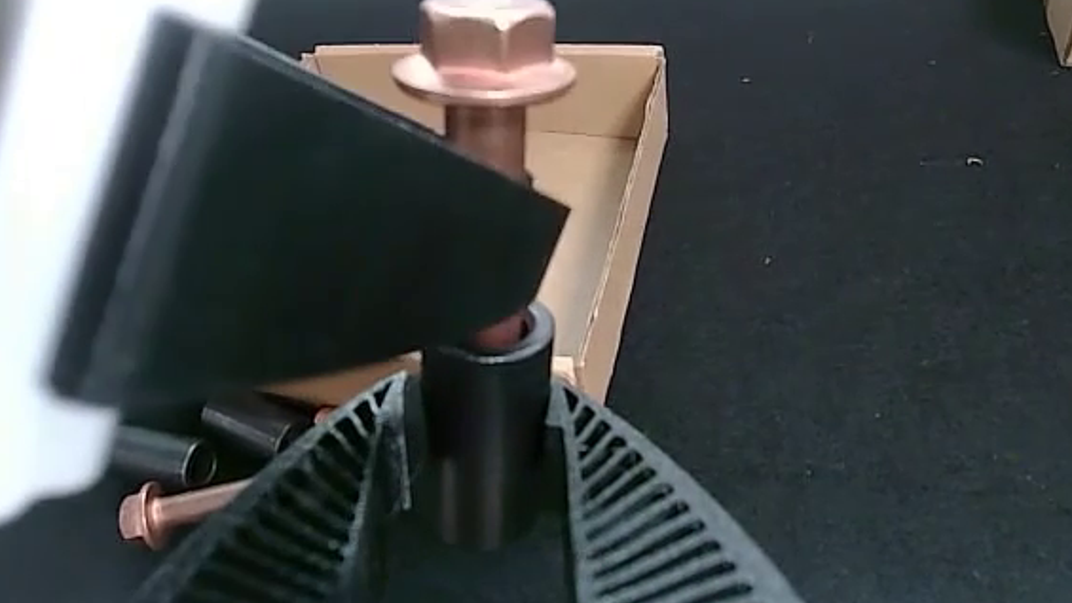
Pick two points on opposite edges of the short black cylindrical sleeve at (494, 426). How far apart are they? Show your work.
Actual span ≈ 1.8 cm
Edge pixels: (427, 429), (544, 425)
Span in pixels = √((544 - 427)² + (429 - 425)²) = 117 px
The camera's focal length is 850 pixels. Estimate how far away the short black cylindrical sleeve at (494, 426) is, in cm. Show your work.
Depth = focal length · actual span / span in pixels = 850 · 1.8 / 117 = 13.1 cm
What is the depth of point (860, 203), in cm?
32.6
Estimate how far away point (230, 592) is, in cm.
8.8
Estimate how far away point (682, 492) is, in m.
0.10
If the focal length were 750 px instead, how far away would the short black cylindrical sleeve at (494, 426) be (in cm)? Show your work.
Depth = focal length · actual span / span in pixels = 750 · 1.8 / 117 = 11.5 cm
